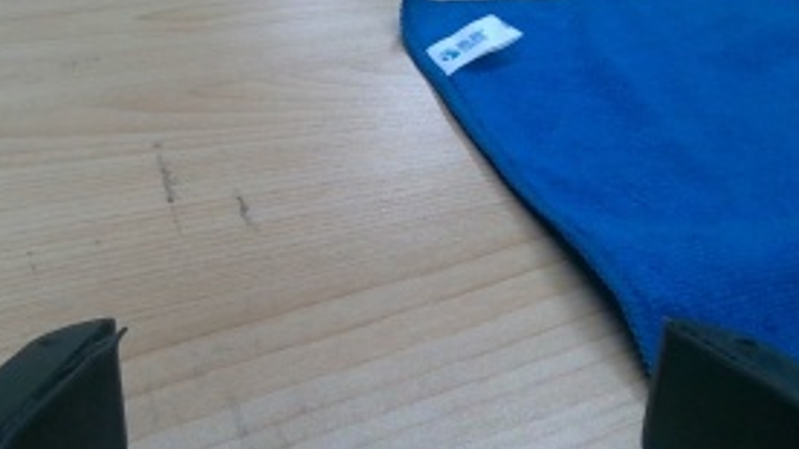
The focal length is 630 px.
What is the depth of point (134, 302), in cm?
17.3
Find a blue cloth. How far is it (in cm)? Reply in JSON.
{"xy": [696, 117], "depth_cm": 24.3}
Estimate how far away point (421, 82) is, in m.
0.245
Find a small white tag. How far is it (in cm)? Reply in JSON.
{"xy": [487, 33], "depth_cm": 25.0}
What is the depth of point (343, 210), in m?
0.200
